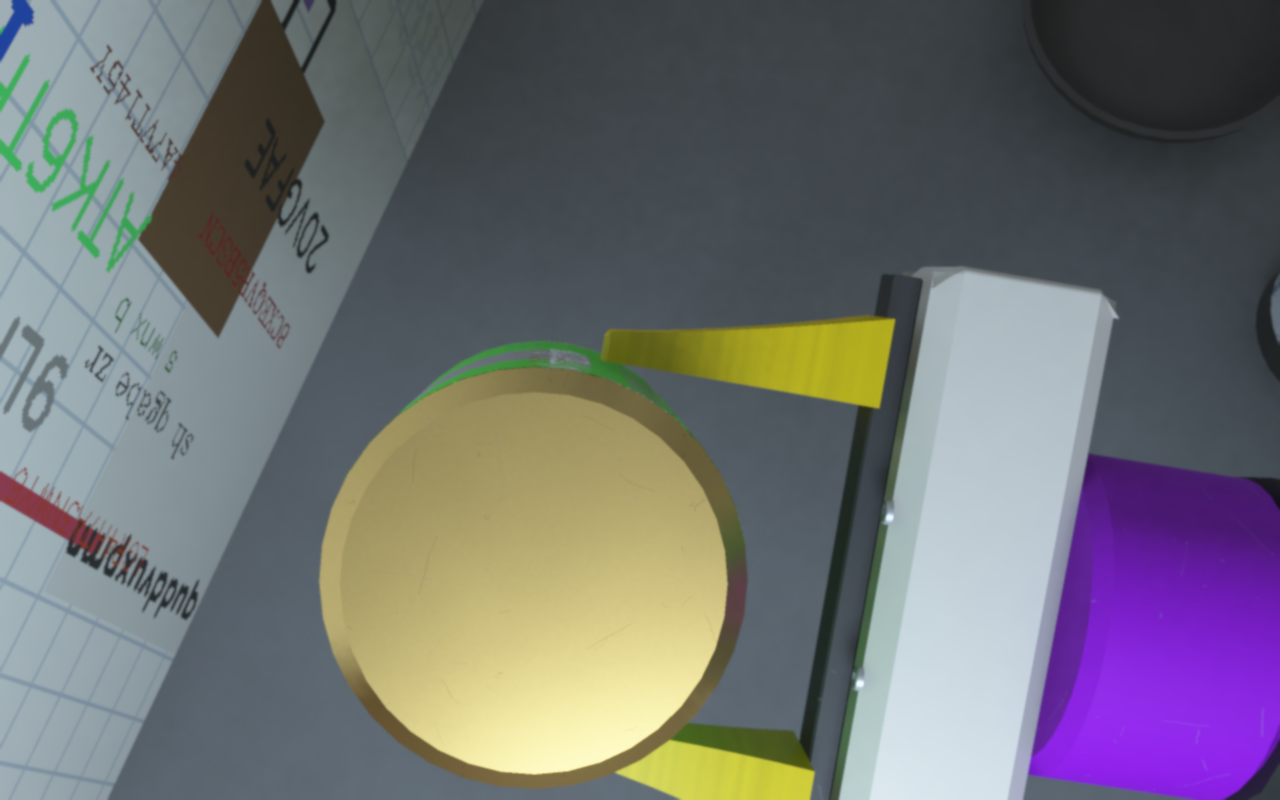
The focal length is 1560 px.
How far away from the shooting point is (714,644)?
0.27 meters

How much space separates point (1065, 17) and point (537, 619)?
1.319ft

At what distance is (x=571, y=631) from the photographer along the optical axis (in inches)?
10.54

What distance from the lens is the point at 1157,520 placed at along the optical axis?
0.999 ft

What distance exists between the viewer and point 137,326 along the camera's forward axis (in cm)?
41.1

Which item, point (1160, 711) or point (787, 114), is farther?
point (787, 114)

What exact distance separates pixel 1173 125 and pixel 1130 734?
0.32 m

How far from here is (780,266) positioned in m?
0.56

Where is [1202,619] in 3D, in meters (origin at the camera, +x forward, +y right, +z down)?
(0.297, 0.107, 0.042)

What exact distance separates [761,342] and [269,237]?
0.710ft

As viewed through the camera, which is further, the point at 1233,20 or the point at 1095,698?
the point at 1233,20

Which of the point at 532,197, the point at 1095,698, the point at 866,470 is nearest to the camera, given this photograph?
the point at 1095,698

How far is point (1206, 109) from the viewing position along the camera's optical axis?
568 mm

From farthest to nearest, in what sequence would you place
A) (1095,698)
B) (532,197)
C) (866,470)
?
(532,197) > (866,470) > (1095,698)

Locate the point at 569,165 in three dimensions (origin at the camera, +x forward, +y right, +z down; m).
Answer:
(0.575, -0.026, -0.086)

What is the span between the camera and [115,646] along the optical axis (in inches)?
18.58

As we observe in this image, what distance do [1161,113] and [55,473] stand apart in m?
0.40

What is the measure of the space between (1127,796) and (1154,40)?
10.78 inches

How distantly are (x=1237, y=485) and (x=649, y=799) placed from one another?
24.8 centimetres

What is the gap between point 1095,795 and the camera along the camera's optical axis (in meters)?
0.51

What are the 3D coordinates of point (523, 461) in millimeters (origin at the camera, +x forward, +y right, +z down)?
(265, -20, 10)

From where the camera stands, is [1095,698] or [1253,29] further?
[1253,29]

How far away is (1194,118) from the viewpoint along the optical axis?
56.5 centimetres
